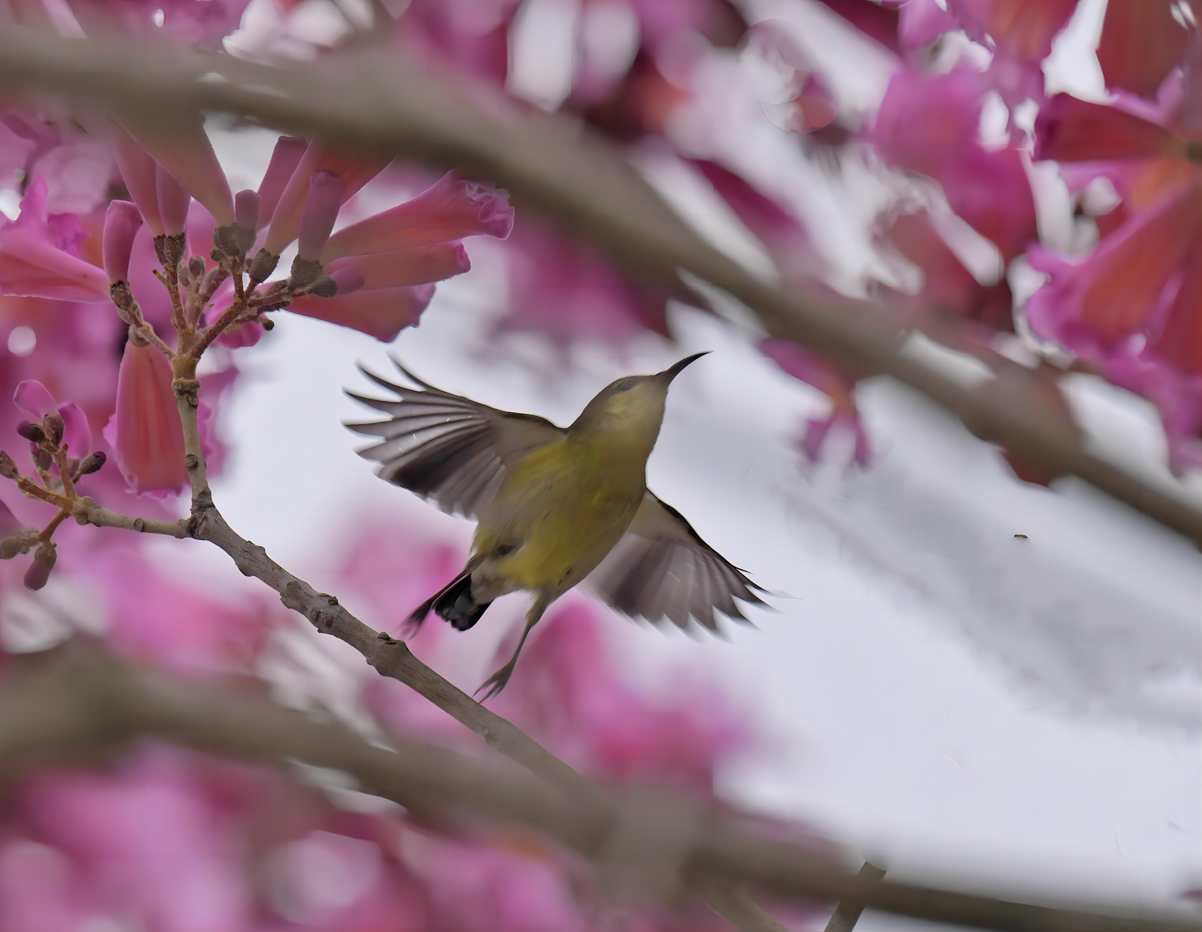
Input: For this image, determine the depth of the yellow bird. (in mm) No need to be exact.
Output: 300 mm.
